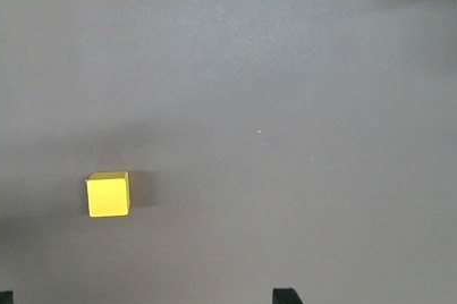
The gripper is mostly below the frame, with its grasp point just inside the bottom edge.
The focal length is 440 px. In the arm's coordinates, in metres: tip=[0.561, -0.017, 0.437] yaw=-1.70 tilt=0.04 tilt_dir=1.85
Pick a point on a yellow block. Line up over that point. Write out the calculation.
Yellow block: at (109, 194)
Where the gripper would land: (175, 138)
Gap right in the picture: about -0.083 m
Gap up in the picture: about -0.064 m
Picture right, in the arm's axes = (cos(yaw), sin(yaw)) = (cos(-1.70), sin(-1.70)) = (-0.129, -0.992)
Picture up, in the arm's axes = (-sin(yaw), cos(yaw)) = (0.992, -0.129)
Move = gap right * picture right + gap up * picture up = -0.083 * (-0.129, -0.992) + (-0.064) * (0.992, -0.129) = (-0.053, 0.091) m
Goal = tip + move = (0.561, -0.017) + (-0.053, 0.091) = (0.508, 0.074) m
Length of the move = sqrt((-0.053)^2 + 0.091^2) = 0.105 m
Lined up before moving (within 0.02 m)? 0.105 >= 0.02, so no
